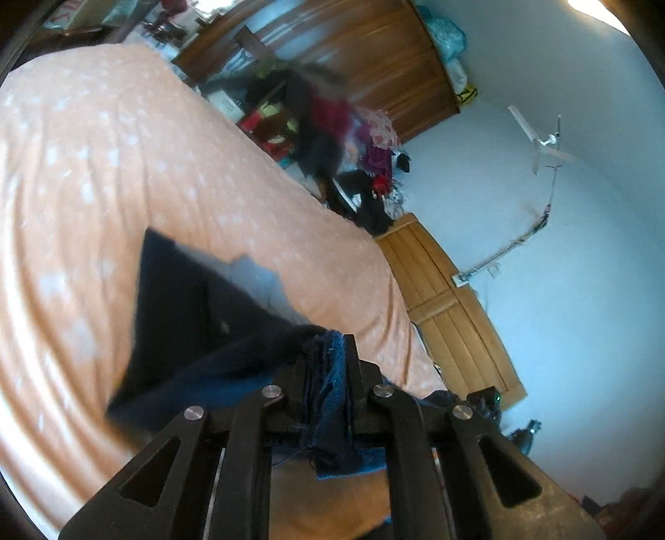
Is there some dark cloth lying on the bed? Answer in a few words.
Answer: Yes, there is.
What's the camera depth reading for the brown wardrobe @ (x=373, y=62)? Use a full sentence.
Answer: The z-distance from the camera to the brown wardrobe @ (x=373, y=62) is 157.3 cm.
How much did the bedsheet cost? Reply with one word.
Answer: Unknown
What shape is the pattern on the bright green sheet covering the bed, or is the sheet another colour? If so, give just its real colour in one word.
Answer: Peach
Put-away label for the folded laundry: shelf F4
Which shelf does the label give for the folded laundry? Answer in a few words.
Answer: Shelf F4
